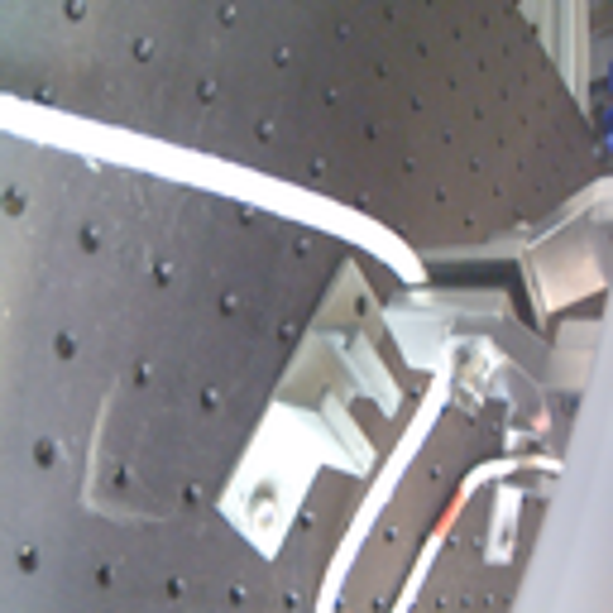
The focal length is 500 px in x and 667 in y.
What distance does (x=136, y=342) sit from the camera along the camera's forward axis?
146 mm

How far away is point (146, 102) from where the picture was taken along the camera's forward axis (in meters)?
0.149

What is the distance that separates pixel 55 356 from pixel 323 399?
3.22 inches

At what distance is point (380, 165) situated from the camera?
0.211 meters

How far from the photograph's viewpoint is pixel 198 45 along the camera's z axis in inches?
6.29

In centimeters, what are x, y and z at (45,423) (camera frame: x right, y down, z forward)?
(-7.3, 2.5, 12.9)

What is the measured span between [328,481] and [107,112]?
12.8 centimetres

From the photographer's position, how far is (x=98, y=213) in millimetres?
139

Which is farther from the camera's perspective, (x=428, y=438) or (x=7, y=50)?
(x=428, y=438)

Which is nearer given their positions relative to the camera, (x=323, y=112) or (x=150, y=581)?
(x=150, y=581)

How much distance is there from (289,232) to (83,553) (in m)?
0.108

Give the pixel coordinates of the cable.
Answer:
[217,170]

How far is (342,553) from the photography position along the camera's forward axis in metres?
0.186

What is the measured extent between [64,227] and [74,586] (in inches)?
3.13

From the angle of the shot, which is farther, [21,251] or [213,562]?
[213,562]

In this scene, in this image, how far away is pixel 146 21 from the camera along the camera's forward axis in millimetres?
148

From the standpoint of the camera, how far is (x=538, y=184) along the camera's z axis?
30.2 cm

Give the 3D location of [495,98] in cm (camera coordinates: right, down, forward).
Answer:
(11.4, -9.2, 27.3)
